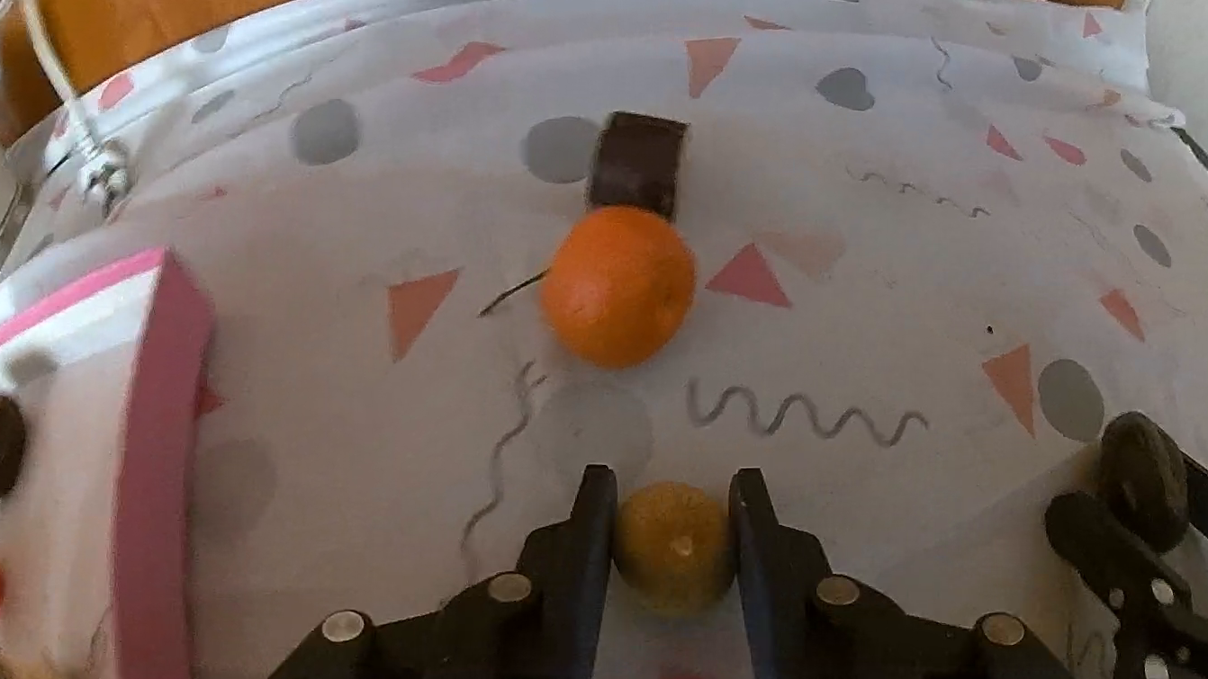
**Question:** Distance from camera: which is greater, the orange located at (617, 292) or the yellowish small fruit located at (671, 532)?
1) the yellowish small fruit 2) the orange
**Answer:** 2)

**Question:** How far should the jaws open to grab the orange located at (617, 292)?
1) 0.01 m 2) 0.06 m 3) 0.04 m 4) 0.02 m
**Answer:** 3)

